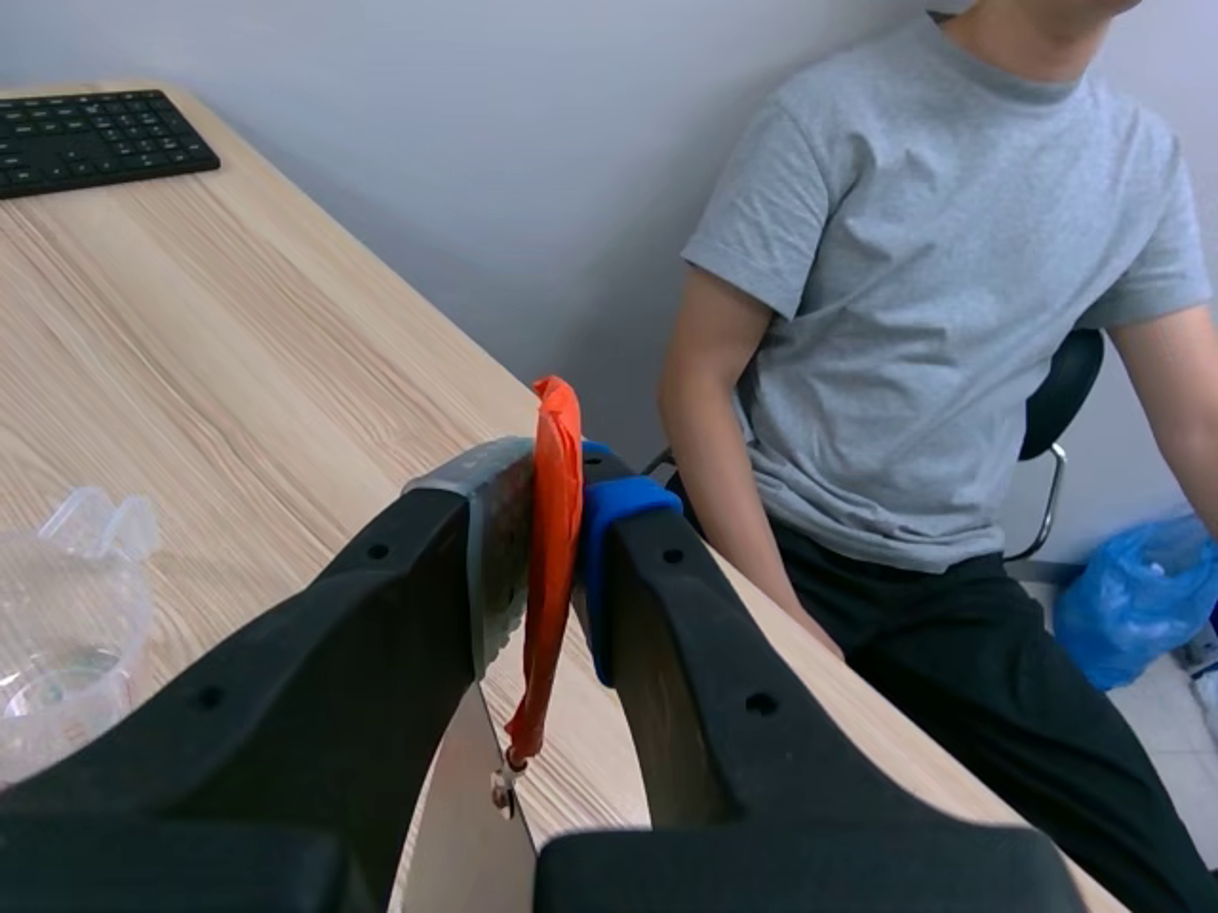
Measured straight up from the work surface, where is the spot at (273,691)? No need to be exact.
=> ~35 centimeters
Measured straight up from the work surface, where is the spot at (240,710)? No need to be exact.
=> ~35 centimeters
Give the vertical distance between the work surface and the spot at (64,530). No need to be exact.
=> ~8 centimeters
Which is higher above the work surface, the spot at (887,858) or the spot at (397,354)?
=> The spot at (887,858)
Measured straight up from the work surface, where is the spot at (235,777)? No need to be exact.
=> ~35 centimeters
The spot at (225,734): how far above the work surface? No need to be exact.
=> ~36 centimeters
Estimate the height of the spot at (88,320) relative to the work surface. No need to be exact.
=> ~0 centimeters
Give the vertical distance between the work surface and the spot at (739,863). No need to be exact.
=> ~38 centimeters
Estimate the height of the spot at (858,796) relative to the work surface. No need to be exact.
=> ~37 centimeters
